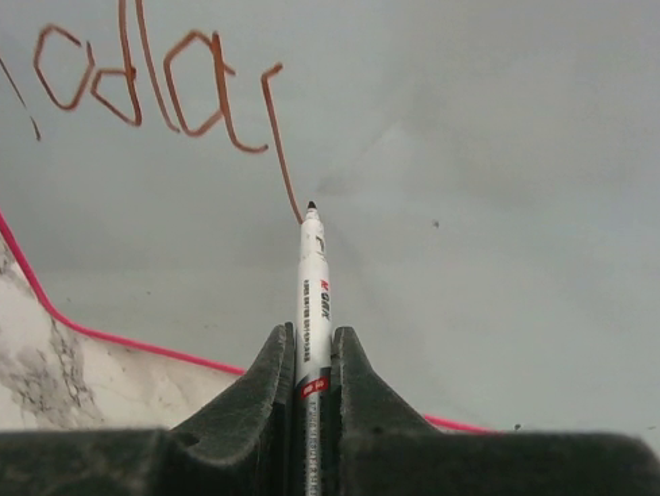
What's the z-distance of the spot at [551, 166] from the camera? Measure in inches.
6.5 in
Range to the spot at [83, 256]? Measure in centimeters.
26.4 cm
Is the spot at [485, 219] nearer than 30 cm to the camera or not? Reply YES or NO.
YES
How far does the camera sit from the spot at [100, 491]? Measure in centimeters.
3.3 cm
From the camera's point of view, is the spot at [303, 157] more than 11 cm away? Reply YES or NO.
YES
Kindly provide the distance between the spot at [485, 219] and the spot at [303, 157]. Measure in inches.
2.7 in
